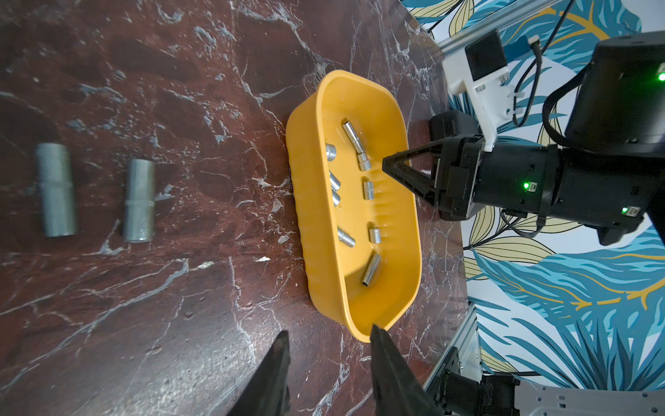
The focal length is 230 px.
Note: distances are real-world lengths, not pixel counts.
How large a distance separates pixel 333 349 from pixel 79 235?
24.9 centimetres

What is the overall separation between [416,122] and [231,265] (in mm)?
457

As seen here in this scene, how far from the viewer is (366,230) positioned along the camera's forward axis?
334 mm

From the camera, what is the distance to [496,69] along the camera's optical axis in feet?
0.645

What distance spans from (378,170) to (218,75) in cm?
21.9

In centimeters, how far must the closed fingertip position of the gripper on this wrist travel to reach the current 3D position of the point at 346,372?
24.2

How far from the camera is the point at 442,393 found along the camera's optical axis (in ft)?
1.505

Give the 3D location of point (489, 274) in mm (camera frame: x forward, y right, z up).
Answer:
(694, 469, -188)

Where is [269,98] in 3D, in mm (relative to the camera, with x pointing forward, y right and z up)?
(235, -63, 102)

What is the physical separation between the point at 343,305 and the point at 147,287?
143mm

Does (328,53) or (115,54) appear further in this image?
(328,53)

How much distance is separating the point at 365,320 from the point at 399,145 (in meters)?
0.207

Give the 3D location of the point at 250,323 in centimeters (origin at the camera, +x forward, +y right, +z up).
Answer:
(20.4, -7.2, -9.6)

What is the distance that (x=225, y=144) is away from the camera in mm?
200

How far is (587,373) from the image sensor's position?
1.900 ft

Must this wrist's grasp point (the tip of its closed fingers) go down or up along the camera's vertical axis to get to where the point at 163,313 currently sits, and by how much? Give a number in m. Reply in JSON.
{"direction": "down", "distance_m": 0.019}

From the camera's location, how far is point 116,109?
150 mm

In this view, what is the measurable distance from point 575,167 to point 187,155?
0.986ft

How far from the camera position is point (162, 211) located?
16.4 cm

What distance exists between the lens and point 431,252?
0.509 metres

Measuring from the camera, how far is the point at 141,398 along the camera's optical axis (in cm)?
14.9

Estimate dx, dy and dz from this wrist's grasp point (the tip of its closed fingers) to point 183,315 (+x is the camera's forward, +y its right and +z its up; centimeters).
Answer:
(7.3, -10.8, -2.3)

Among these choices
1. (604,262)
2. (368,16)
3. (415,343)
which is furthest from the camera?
(604,262)

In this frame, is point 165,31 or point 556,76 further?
point 556,76

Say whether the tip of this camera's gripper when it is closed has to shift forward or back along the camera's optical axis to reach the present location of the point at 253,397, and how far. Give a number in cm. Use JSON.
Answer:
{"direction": "back", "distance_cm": 3.3}

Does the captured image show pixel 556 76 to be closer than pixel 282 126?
No

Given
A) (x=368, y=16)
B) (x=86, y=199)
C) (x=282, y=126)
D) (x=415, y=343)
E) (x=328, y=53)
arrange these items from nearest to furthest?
(x=86, y=199) < (x=282, y=126) < (x=328, y=53) < (x=368, y=16) < (x=415, y=343)
